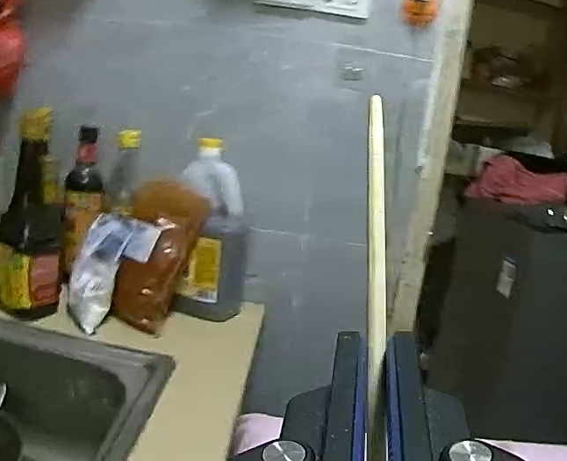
lens-to-point at (x=513, y=74) distance ... 191 centimetres
distance the point at (x=104, y=386) to the point at (x=522, y=82) ... 191 centimetres
real distance the point at (x=479, y=89) to the point at (x=498, y=49) ... 18 centimetres
sensor-to-point at (x=19, y=33) distance ... 71 centimetres
point-to-point distance the point at (x=93, y=437)–the point at (x=513, y=74) ... 194 centimetres
the point at (x=93, y=437) observed depth ... 60 centimetres
depth of the point at (x=522, y=82) ... 192 centimetres
further back: the point at (x=498, y=49) or the point at (x=104, y=386) ... The point at (x=498, y=49)
